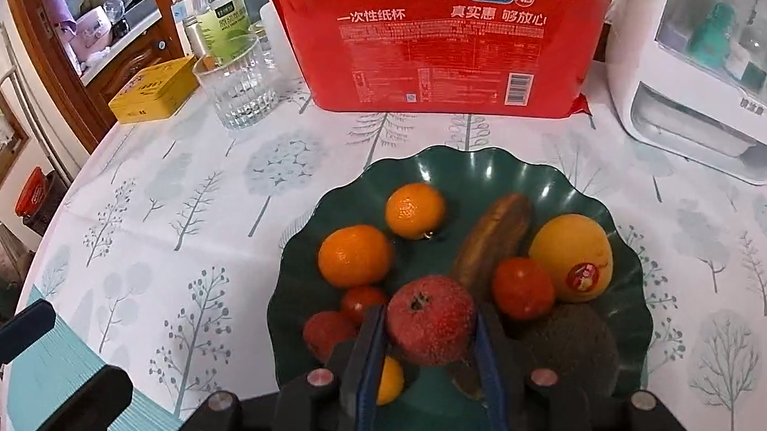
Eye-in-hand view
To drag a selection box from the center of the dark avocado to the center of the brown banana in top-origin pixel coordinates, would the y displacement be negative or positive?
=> Negative
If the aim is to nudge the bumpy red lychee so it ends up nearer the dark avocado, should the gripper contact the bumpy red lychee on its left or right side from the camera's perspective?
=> Left
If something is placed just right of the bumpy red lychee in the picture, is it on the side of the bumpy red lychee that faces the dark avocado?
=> Yes
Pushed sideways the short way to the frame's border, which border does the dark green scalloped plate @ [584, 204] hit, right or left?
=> Right
